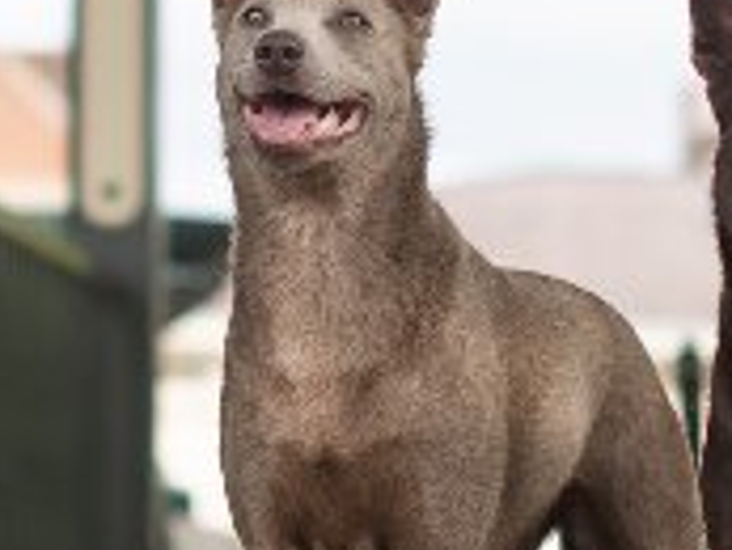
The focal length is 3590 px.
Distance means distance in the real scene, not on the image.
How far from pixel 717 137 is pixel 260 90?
19 cm

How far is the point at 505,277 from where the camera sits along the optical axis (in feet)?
5.57

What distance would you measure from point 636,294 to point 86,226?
6097mm

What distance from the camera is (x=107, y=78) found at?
6929 millimetres

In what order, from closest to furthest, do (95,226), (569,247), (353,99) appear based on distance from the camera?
(353,99) < (569,247) < (95,226)

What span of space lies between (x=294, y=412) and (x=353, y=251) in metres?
0.07

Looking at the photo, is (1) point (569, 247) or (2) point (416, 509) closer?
(2) point (416, 509)

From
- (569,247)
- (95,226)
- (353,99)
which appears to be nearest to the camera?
(353,99)

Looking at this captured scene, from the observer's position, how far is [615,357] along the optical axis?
5.70 feet

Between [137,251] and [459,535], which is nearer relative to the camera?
[459,535]

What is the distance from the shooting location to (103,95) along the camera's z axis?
7026 millimetres

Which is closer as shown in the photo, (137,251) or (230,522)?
(230,522)

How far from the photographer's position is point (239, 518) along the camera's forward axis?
63.4 inches

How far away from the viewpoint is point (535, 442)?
1.64 metres

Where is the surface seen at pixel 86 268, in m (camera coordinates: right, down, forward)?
(-0.62, -0.01, 7.94)

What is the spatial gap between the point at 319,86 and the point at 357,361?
14 cm

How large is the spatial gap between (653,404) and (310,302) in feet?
0.81

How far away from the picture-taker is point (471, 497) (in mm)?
1585

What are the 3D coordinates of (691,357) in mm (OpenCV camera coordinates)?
(164, 41, 1804)

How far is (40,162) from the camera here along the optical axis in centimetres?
4148

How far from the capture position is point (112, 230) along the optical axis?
790 centimetres

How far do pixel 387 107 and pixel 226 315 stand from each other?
0.16m

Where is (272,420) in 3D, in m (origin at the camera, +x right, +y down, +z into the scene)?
(-0.04, 0.06, 1.56)
